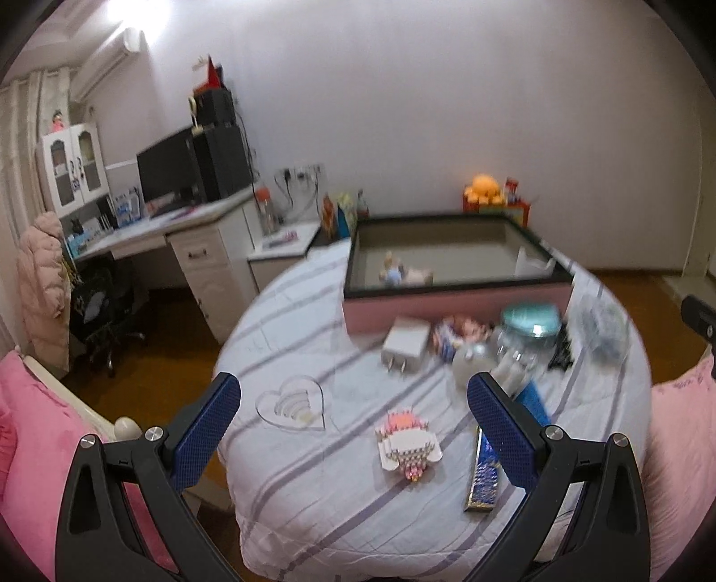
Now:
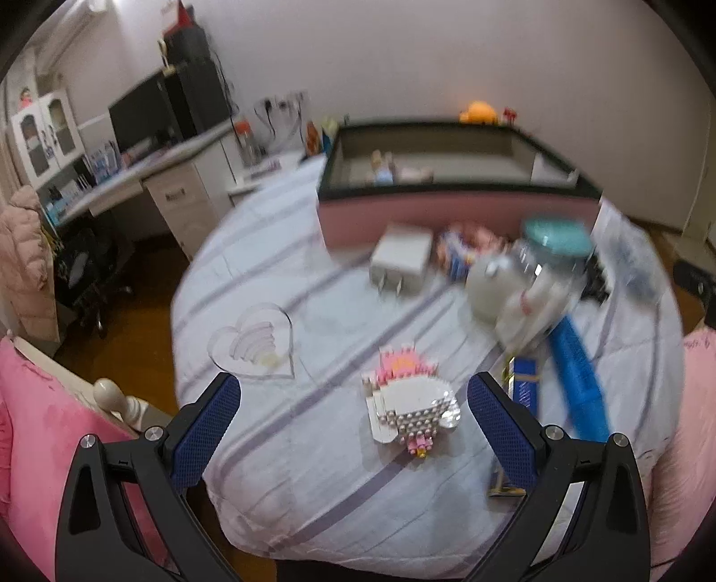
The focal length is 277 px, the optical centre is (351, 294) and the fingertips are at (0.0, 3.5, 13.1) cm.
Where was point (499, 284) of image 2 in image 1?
[475, 364]
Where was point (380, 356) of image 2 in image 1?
[388, 416]
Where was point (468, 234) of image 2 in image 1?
[458, 324]
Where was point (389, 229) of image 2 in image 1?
[396, 322]
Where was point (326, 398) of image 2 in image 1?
[348, 444]
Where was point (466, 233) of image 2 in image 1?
[456, 324]
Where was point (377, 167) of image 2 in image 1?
[388, 265]
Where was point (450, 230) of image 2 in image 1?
[443, 322]
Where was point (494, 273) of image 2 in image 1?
[471, 357]
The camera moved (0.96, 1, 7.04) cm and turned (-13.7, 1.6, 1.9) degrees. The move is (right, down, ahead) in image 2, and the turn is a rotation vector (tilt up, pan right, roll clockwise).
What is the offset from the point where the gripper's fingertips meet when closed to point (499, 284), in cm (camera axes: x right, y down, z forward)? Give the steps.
Match in image 1: (475, 364)
Lens distortion: significant, but it mostly cancels in the depth
Without the rotation = (475, 364) rotated by (13.7, -1.6, -1.9) degrees = (464, 292)
Parallax in x = 464 - 499 = -35 px
Pixels from centre = 464 - 351 = 113 px
Depth = (focal length * move right - pixels from centre * move ahead) / parallax = (277 * 0.96 - 113 * 7.04) / (-35) = (265.92 - 795.52) / (-35) = -529.6 / (-35) = 15.1 cm
Right of the camera ~ 9.0 cm
Down from the camera ~ -0.7 cm
Offset = (right, down, depth) - fingertips = (9.0, -0.7, 15.1) - (0.0, 3.5, 13.1) = (9.0, -4.2, 2.0) cm
Would closing now pinch that exact spot? no
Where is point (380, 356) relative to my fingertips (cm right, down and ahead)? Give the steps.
Match in image 1: (388, 416)
Lens distortion: too large to triangulate
Depth by eye ~ 14.9 cm
Right of the camera = (x - centre x) * depth / focal length = (380 - 351) * 14.9 / 277 = 1.6 cm
Down from the camera = (y - centre y) * depth / focal length = (356 - 294) * 14.9 / 277 = 3.3 cm
Offset = (right, down, depth) - fingertips = (1.6, 3.3, 14.9) - (0.0, 3.5, 13.1) = (1.6, -0.2, 1.8) cm
Would closing now pinch that exact spot? no
